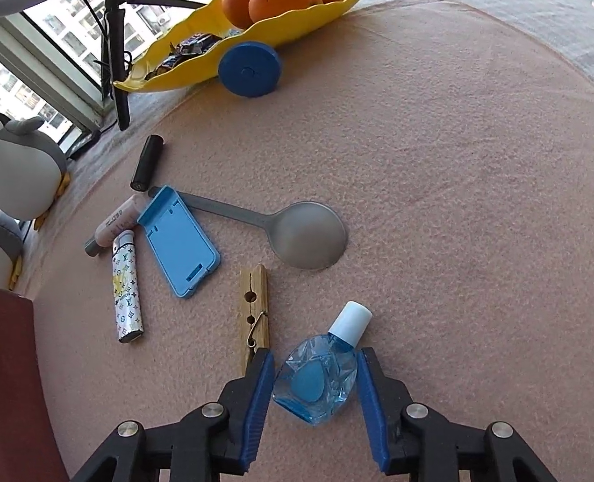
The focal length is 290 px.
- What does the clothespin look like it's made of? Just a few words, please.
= Wood, with a metal spring
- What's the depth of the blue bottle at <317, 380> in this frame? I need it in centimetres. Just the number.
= 10.9
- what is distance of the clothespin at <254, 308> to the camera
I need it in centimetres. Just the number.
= 13.5
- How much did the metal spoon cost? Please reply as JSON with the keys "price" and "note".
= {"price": null, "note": "The photo doesn't show what the spoon cost, so I can't tell."}
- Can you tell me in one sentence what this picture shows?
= A black and blue two-fingered gripper is positioned around a small clear bottle of blue liquid on a pinkish-beige cloth, with a clothespin, a spoon, a blue plastic holder and other small items nearby, and a yellow dish of orange fruit behind them.
